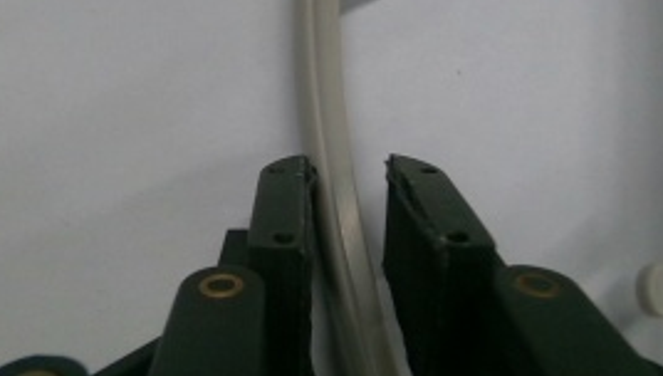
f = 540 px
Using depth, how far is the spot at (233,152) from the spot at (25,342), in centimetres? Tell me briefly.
~5.3 cm
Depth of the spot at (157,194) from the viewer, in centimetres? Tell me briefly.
10.6 cm from the camera.
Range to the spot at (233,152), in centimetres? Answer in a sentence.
I'd say 11.1 cm.
